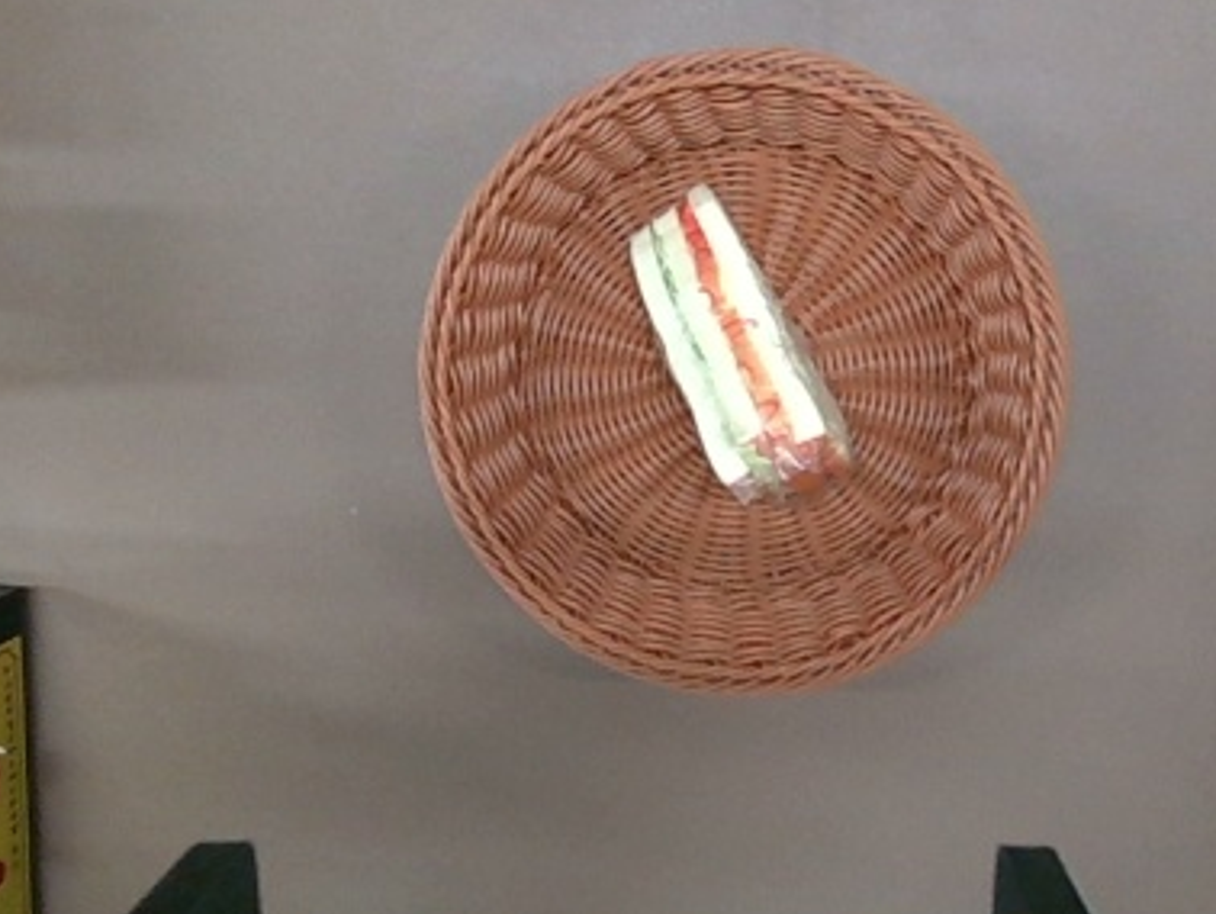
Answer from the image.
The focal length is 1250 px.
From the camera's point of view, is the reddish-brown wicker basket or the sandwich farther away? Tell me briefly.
The reddish-brown wicker basket lies farther out.

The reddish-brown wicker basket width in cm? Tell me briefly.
Something like 29.3 centimeters.

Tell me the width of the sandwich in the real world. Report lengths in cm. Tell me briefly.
5.3 centimeters, roughly.

